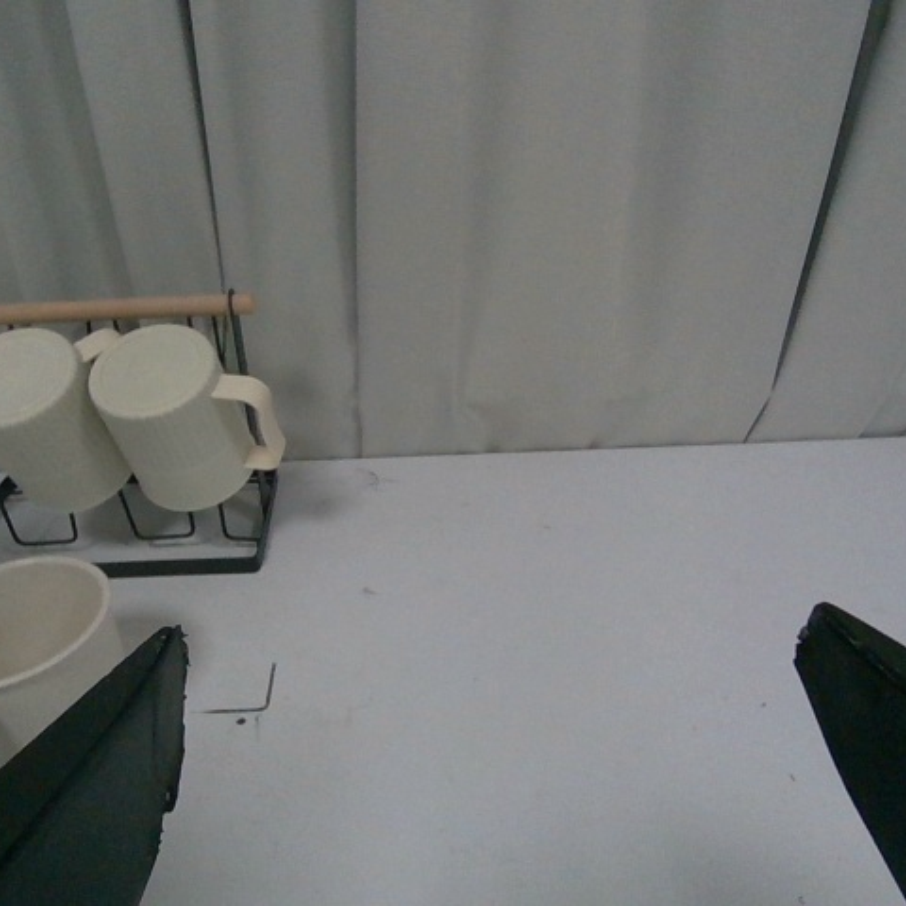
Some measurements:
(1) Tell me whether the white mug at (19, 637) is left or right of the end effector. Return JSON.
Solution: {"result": "left"}
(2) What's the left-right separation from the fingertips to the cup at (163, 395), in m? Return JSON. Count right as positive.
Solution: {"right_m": -0.14}
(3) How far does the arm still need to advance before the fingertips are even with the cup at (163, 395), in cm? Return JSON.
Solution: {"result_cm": 31}
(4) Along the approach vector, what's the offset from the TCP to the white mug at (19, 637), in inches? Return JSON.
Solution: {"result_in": 9}
